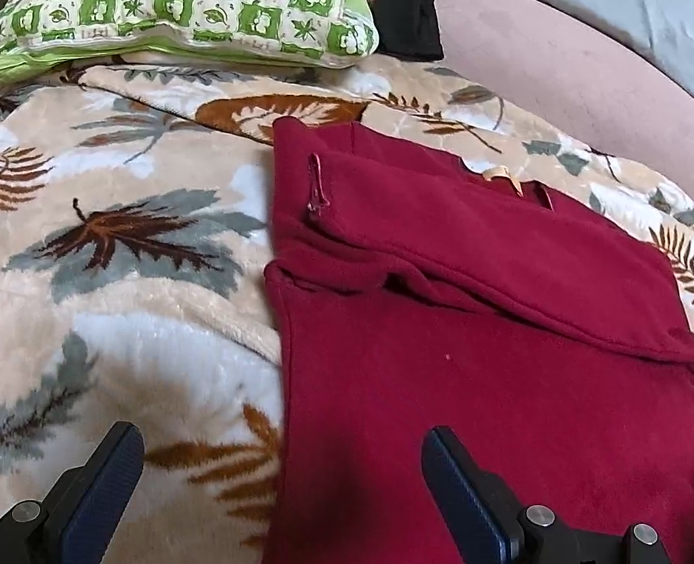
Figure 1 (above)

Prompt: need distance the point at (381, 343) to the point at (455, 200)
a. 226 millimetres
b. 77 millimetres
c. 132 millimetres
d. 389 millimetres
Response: c. 132 millimetres

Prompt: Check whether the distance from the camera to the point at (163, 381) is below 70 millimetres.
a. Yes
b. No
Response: b. No

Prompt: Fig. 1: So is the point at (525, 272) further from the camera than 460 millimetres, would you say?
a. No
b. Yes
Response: a. No

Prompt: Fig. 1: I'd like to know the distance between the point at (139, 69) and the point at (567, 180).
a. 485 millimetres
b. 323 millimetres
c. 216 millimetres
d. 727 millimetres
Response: a. 485 millimetres

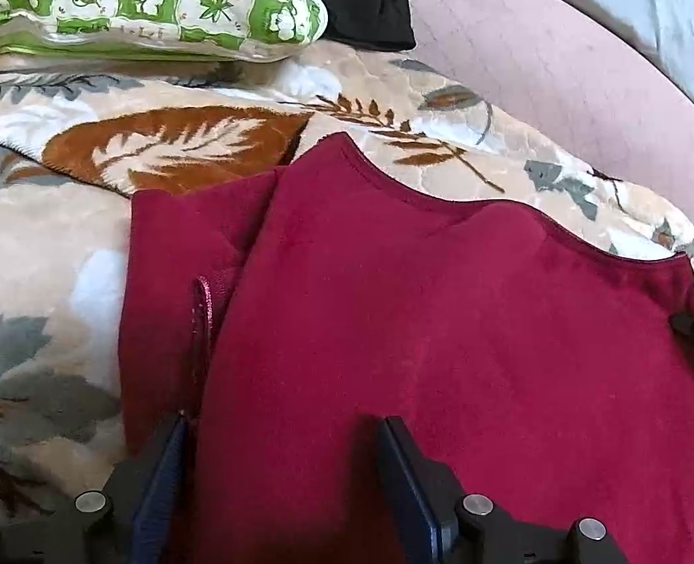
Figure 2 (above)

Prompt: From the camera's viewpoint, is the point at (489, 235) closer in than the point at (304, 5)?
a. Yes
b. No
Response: a. Yes

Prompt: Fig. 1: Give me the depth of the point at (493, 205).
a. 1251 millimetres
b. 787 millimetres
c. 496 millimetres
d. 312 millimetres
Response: d. 312 millimetres

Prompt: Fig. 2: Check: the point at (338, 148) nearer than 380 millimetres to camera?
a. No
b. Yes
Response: b. Yes

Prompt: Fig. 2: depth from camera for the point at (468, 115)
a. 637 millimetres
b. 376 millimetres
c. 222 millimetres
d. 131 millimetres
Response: b. 376 millimetres

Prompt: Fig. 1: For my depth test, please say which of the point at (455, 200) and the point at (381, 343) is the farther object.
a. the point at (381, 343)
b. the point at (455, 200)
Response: b. the point at (455, 200)

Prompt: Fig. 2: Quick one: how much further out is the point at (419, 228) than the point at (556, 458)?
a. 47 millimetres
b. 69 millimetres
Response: a. 47 millimetres

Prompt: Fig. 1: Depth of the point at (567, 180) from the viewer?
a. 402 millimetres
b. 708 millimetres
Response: a. 402 millimetres

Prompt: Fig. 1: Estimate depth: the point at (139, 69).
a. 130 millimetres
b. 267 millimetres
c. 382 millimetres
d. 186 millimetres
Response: c. 382 millimetres

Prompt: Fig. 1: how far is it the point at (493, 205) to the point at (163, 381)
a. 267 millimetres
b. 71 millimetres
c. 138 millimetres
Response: a. 267 millimetres

